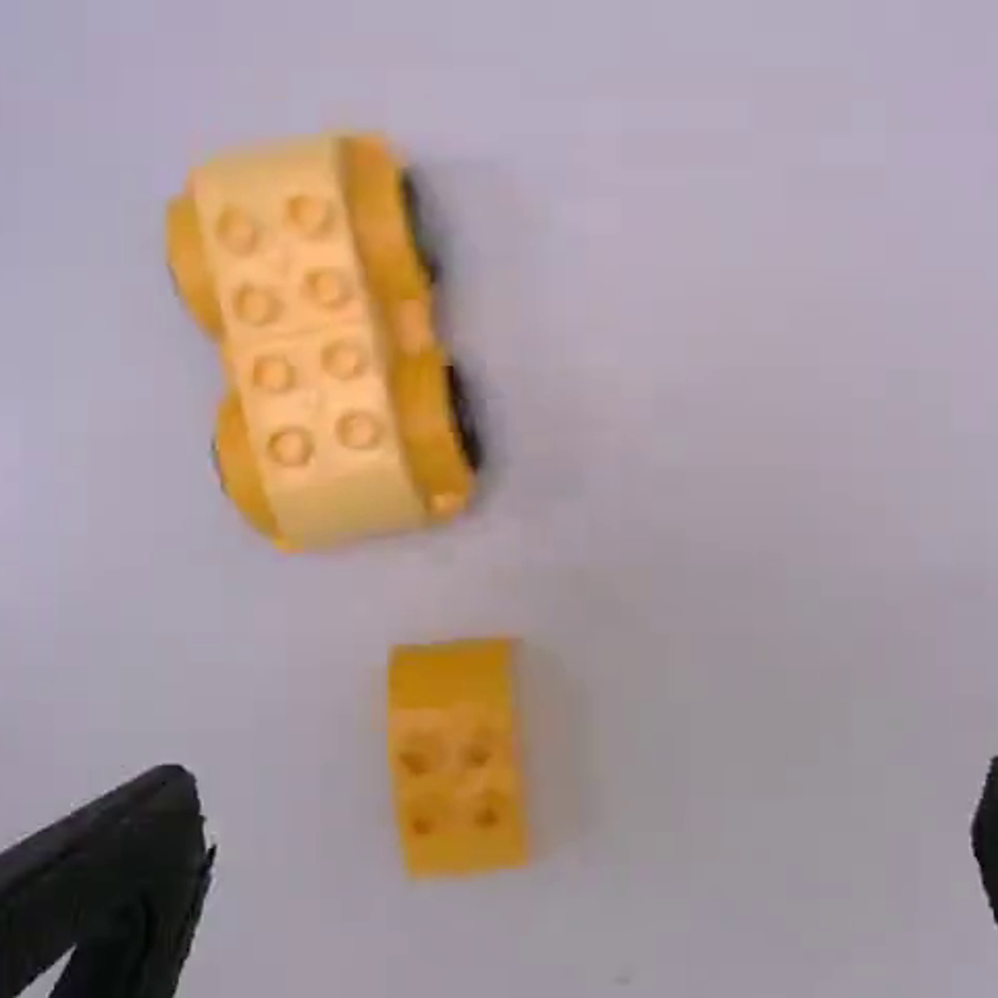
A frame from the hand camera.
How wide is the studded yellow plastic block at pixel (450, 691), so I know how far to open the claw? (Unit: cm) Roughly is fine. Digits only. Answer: 3
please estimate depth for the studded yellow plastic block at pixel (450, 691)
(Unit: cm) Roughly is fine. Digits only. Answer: 20
